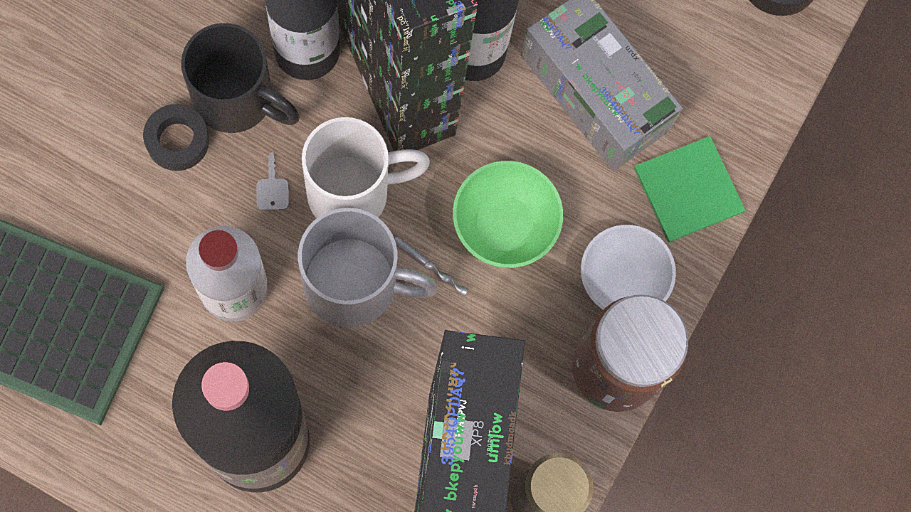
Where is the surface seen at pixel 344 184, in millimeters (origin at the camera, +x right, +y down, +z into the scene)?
(-98, -63, 1382)

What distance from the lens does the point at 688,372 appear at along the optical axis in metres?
2.04

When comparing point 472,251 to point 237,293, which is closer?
point 237,293

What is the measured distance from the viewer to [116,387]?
1.32 meters

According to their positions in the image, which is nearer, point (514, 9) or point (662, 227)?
point (514, 9)

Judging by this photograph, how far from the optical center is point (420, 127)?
1.33 meters

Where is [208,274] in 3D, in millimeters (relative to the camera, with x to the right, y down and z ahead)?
(-196, 14, 1238)

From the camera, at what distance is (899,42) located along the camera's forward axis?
7.098ft

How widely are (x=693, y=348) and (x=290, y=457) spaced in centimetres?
94.8

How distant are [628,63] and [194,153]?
387 millimetres

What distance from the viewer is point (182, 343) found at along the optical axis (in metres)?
1.34

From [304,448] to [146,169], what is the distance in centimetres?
29.8

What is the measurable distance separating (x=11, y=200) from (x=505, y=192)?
43.4 centimetres

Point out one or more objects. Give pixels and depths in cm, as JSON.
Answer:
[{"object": "jar", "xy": [630, 353], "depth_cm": 122.0}, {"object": "bowl", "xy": [507, 214], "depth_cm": 138.3}]

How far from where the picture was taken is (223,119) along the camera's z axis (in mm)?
1357

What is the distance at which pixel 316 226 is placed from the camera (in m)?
1.28

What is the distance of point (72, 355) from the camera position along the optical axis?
1324 mm

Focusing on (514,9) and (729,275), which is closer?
(514,9)
